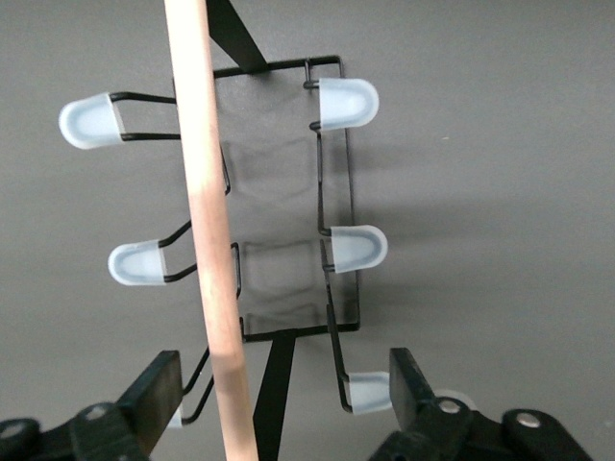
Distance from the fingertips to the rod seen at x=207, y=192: 87 millimetres.
